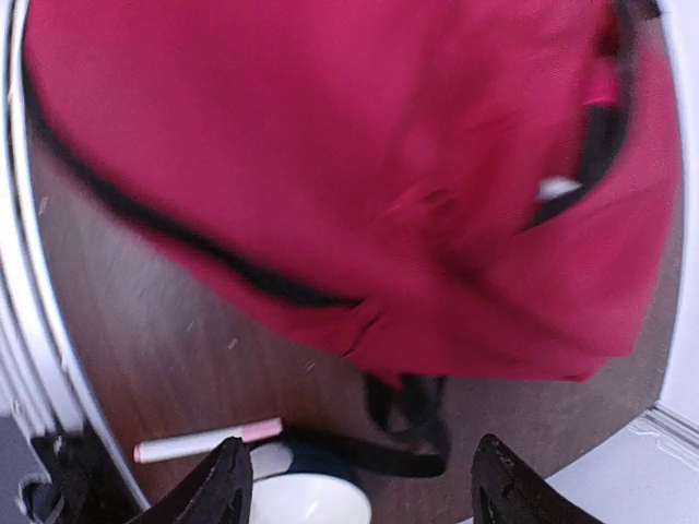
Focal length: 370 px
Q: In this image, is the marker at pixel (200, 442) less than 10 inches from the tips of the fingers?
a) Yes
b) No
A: a) Yes
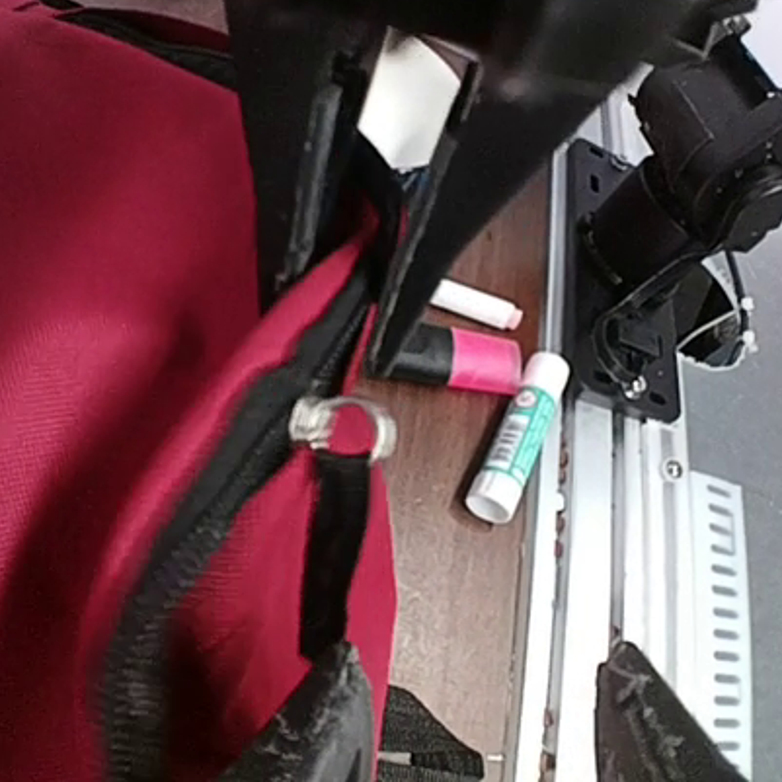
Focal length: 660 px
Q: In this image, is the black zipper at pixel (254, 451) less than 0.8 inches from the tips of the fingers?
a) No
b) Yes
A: a) No
